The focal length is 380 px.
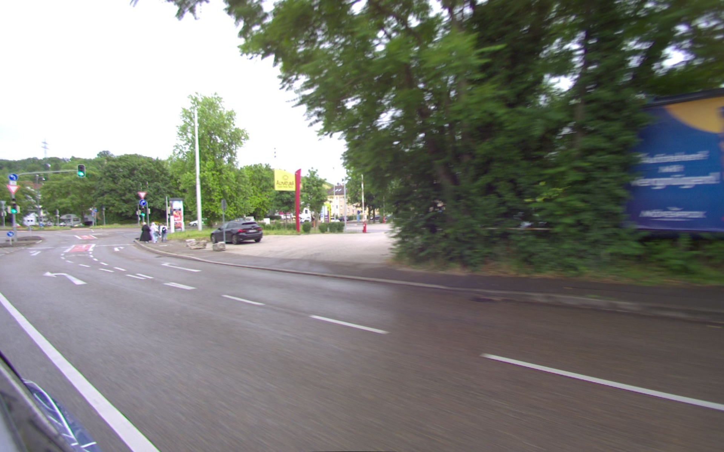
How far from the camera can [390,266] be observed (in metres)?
10.7

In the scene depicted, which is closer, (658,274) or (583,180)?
(658,274)

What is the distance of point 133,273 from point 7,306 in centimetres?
483

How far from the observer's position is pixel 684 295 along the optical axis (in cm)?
599

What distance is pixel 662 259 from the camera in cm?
787

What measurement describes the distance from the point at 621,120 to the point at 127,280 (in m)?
12.8

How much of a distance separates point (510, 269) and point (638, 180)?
127 inches

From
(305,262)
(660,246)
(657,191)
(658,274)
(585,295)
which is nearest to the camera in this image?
(585,295)

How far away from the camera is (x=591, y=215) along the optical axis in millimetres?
7880

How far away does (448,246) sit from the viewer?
1015cm

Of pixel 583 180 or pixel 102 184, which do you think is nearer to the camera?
pixel 583 180

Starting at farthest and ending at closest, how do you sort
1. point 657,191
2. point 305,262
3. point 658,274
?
point 305,262
point 657,191
point 658,274

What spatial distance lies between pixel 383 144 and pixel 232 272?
6335 mm

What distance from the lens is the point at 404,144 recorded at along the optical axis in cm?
1080

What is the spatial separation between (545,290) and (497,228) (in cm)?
276

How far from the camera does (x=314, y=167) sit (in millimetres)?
37591

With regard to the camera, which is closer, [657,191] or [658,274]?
[658,274]

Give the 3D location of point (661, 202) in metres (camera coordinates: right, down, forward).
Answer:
(6.35, -0.46, 7.84)

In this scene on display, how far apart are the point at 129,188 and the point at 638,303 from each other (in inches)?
3223

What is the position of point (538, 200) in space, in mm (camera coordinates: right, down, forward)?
(4360, -570, 9022)

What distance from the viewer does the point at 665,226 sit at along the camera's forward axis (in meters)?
7.79

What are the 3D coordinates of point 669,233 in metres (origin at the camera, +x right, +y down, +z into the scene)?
(6.47, 0.17, 7.76)

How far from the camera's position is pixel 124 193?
71.8 meters
